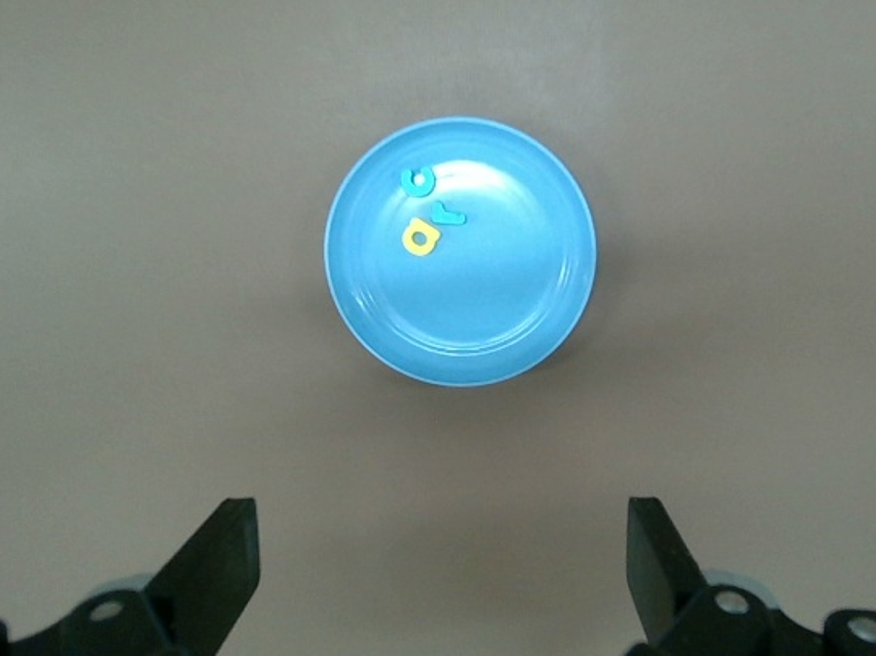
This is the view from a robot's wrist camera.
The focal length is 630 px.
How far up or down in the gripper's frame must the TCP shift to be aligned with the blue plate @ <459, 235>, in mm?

64 mm up

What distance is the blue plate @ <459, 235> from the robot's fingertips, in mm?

321 mm

